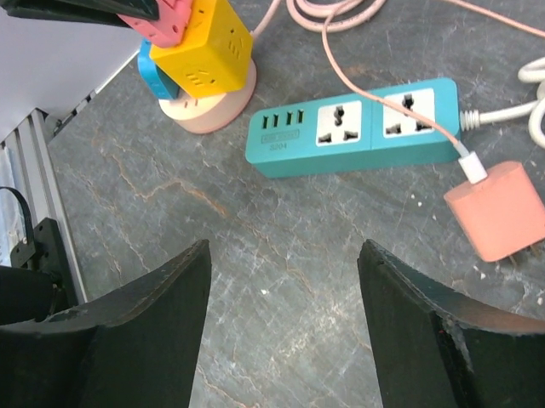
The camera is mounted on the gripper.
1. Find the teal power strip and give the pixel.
(355, 126)
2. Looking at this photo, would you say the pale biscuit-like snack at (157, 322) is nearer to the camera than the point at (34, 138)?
no pale biscuit-like snack in this image
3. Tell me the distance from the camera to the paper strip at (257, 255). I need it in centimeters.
not in the image
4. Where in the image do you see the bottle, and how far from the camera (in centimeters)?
bottle not found
